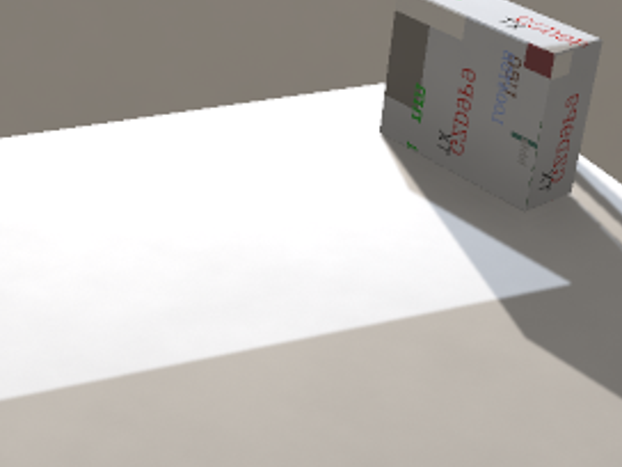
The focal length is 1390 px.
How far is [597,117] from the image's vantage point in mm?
1036

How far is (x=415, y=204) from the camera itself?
61.1cm

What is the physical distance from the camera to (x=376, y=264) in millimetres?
566

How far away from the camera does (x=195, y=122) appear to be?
0.66 meters

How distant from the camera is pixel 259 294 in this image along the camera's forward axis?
53.9cm

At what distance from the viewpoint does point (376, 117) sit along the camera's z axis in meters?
0.68
